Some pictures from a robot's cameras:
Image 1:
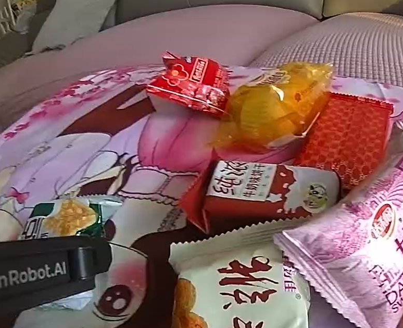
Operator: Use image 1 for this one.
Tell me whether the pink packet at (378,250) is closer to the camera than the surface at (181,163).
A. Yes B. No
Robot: A. Yes
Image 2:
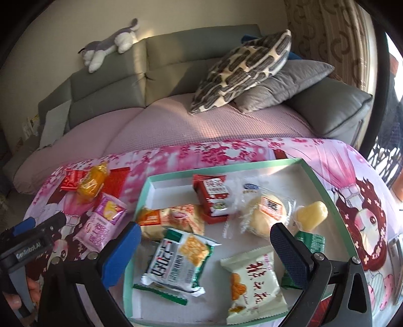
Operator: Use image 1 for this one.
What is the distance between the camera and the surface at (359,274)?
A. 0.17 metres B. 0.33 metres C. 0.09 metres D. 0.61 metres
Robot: C. 0.09 metres
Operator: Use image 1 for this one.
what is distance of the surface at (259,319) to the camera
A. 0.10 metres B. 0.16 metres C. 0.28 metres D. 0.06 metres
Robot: A. 0.10 metres
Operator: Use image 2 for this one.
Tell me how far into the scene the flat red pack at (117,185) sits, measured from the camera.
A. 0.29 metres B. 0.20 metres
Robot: A. 0.29 metres
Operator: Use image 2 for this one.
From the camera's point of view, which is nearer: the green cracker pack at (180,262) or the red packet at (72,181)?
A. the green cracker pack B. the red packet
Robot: A. the green cracker pack
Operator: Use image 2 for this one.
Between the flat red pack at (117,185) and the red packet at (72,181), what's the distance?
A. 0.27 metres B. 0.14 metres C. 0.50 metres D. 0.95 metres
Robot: B. 0.14 metres
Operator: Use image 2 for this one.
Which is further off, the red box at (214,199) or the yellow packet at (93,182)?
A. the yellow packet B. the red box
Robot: A. the yellow packet
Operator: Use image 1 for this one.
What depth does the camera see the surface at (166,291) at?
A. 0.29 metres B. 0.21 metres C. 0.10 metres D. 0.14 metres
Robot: D. 0.14 metres
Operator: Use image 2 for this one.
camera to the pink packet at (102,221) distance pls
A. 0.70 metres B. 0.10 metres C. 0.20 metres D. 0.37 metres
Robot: C. 0.20 metres
